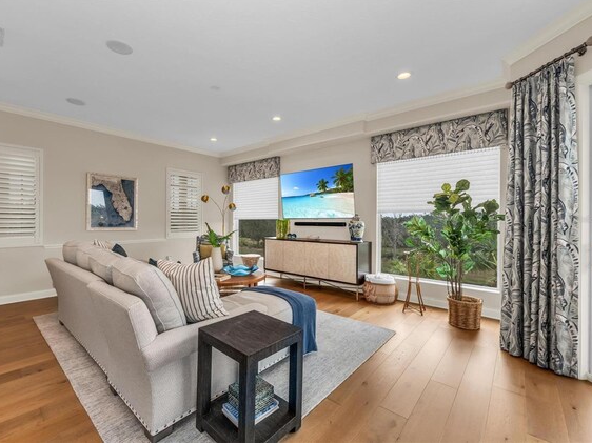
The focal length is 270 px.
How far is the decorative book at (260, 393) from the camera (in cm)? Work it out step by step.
Edges: (227, 394), (274, 394)
Real size: about 26.9 cm
Apparent size = 274 - 227 = 47 px
Distance = focal length * real size / apparent size = 270 * 26.9 / 47 = 154.5 cm
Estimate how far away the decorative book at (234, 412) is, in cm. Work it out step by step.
Edges: (221, 410), (279, 408)
Real size: about 31.8 cm
Apparent size = sqrt((279 - 221)^2 + (410 - 408)^2) = 58 px
Distance = focal length * real size / apparent size = 270 * 31.8 / 58 = 148.0 cm
